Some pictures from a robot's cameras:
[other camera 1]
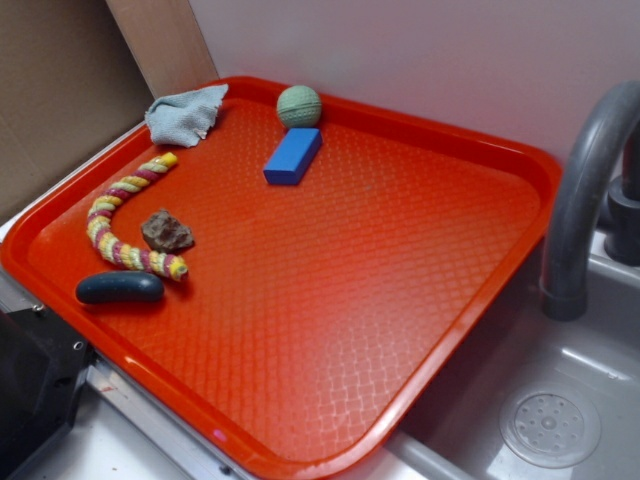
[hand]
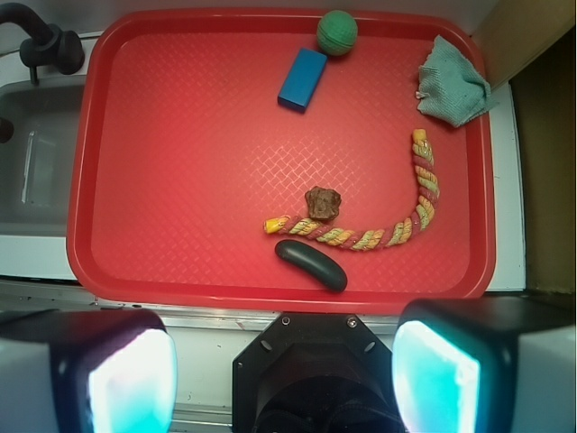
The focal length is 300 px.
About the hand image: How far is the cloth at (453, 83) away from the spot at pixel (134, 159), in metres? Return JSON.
{"value_m": 0.327}

